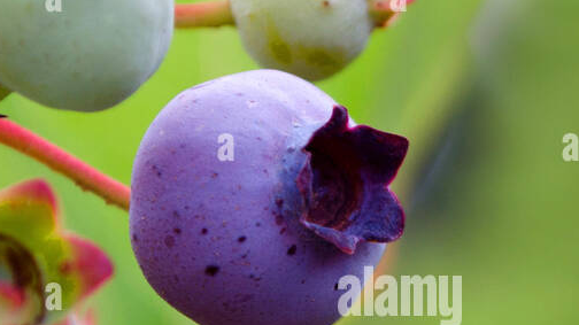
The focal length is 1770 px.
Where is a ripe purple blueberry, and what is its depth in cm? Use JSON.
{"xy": [261, 206], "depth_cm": 8.6}
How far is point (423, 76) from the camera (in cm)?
14.4
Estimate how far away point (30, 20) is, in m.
0.08
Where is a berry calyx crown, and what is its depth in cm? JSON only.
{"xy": [35, 268], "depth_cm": 7.8}
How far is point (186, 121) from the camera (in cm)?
8.7
